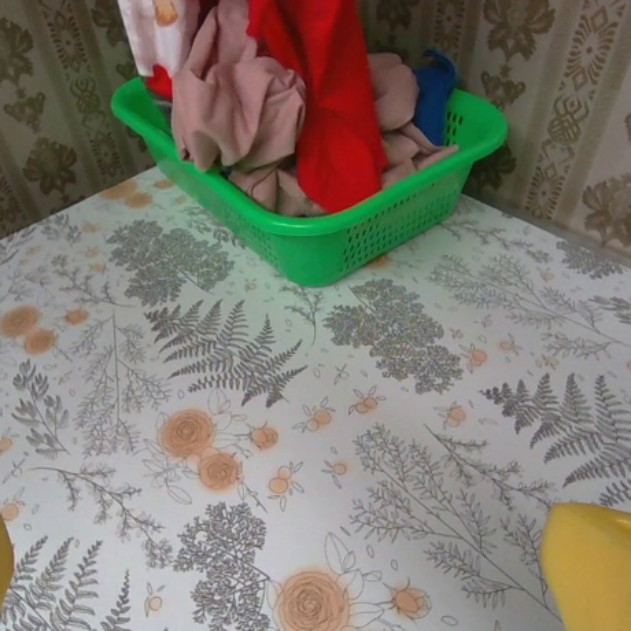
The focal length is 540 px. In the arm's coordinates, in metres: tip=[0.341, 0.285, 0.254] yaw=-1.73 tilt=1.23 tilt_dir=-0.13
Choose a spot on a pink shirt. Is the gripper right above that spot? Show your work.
Pink shirt: pixel (232, 104)
Going straight down, the gripper lands: below the picture
Error right in the picture ≈ -0.034 m
Error up in the picture ≈ 0.374 m
Picture right, in the arm's axes = (cos(yaw), sin(yaw)) = (cos(-1.73), sin(-1.73)) = (-0.159, -0.987)
Picture up, in the arm's axes = (-sin(yaw), cos(yaw)) = (0.987, -0.159)
Move = error right · picture right + error up · picture up = -0.034 · (-0.159, -0.987) + 0.374 · (0.987, -0.159) = (0.375, -0.026) m
New position = tip + move = (0.341, 0.285) + (0.375, -0.026) = (0.716, 0.259) m
Length of the move = √(0.375² + (-0.026)²) = 0.376 m
Lined up (within 0.02 m)? 0.376 ≥ 0.02, so no
